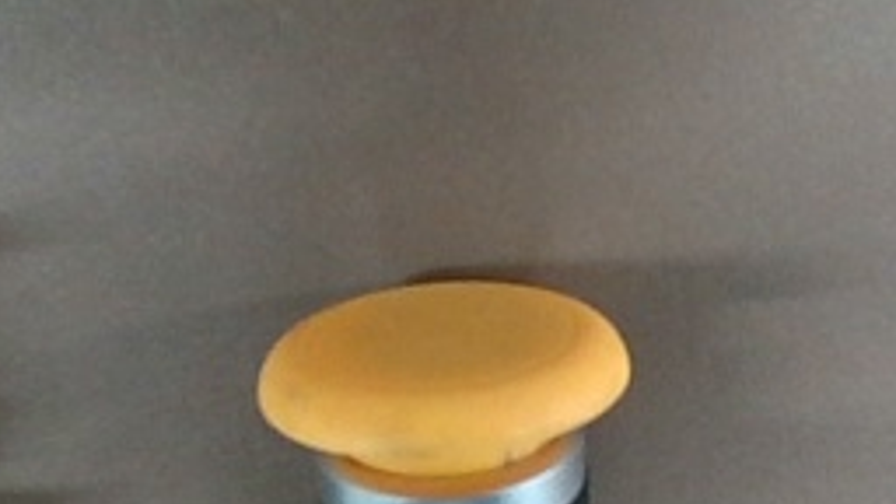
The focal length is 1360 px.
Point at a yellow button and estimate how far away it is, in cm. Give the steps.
Location: (425, 379)
Endpoints: (260, 378), (628, 378)
Size in pixels = 628 - 260 = 368 px
Real size ≈ 4.0 cm
Distance from the camera = focal length · real size / size in pixels = 1360 · 4.0 / 368 = 14.8 cm
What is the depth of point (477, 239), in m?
0.163
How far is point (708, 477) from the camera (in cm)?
17.3
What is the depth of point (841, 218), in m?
0.160
